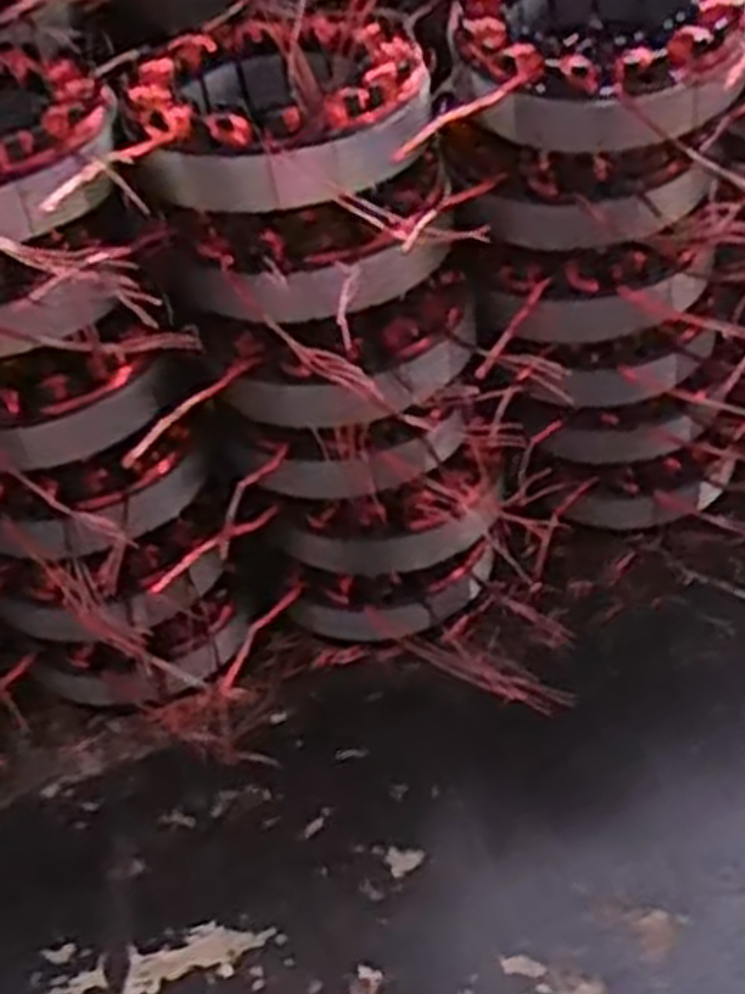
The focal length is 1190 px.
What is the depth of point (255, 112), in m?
0.332
